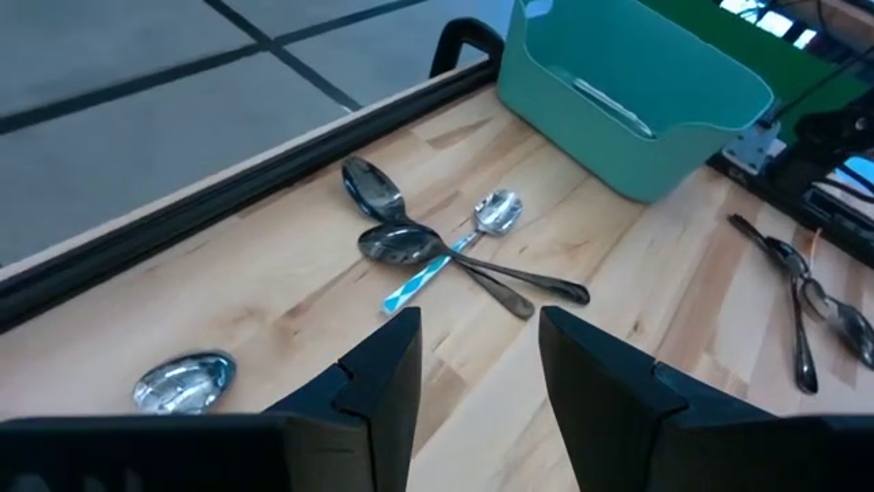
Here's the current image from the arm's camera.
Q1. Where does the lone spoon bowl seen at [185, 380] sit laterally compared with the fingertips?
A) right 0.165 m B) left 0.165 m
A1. B) left 0.165 m

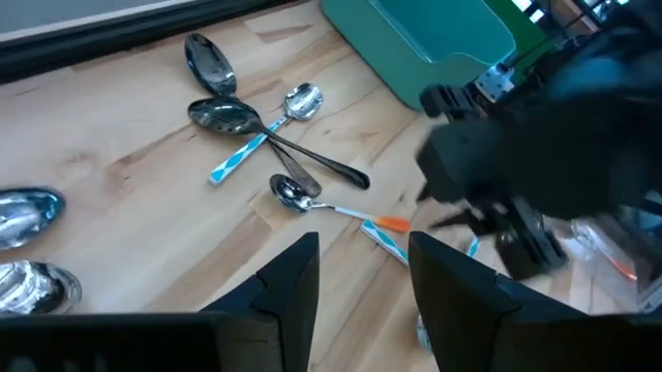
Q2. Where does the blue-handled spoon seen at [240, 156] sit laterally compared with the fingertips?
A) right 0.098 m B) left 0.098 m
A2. B) left 0.098 m

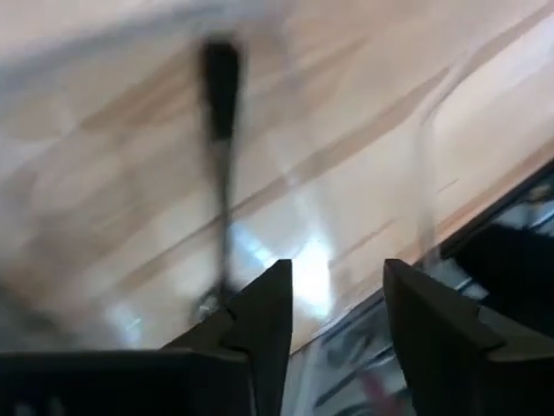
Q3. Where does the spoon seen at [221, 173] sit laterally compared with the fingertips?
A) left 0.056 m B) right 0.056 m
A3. A) left 0.056 m

